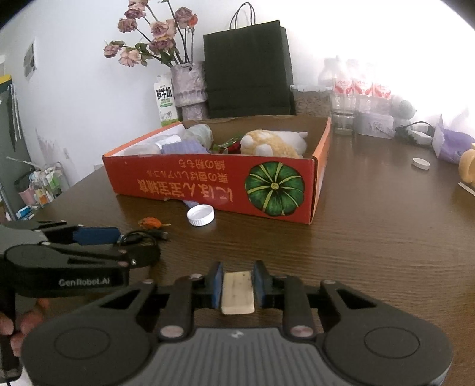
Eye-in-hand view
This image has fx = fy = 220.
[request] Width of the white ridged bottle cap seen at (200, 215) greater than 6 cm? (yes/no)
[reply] no
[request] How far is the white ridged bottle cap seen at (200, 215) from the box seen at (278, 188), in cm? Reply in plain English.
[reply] Roughly 9.3 cm in a straight line.
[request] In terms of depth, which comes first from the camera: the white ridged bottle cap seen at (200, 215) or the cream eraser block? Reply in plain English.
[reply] I'd say the cream eraser block.
